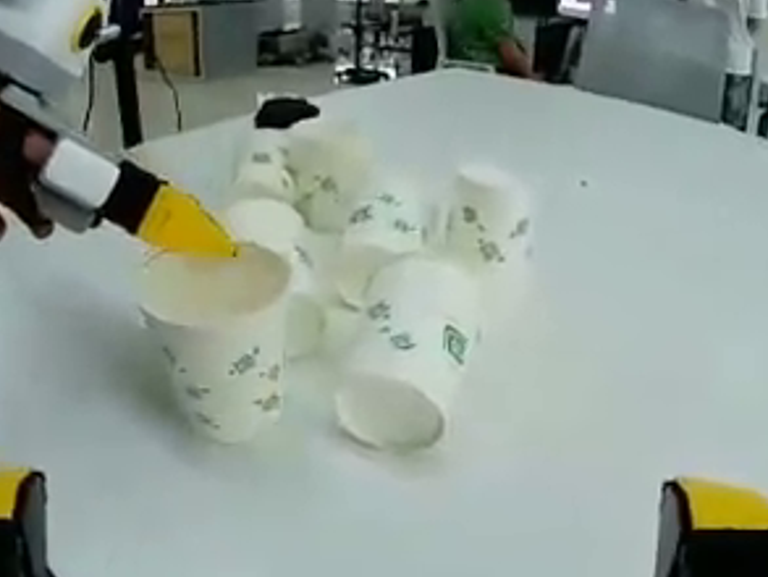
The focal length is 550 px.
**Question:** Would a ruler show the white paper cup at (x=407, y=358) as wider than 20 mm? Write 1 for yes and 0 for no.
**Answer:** 1

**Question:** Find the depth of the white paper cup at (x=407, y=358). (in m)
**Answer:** 0.240 m, roughly.

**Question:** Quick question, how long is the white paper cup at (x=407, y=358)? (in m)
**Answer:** 0.102 m or so.

